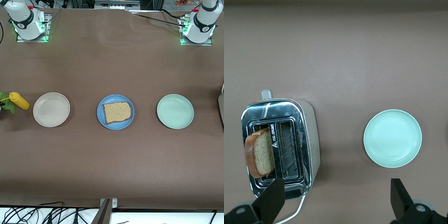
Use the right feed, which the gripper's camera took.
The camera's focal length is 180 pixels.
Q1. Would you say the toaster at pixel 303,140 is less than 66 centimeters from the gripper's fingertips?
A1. Yes.

